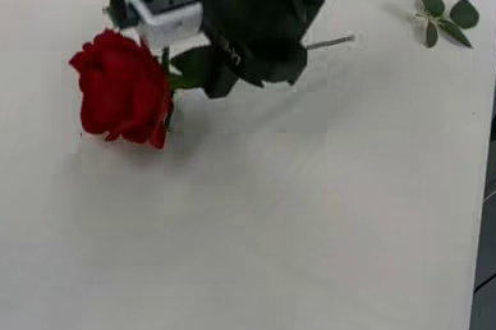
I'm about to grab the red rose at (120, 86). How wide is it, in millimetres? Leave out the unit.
65
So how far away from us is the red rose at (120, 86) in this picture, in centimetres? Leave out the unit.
35.8
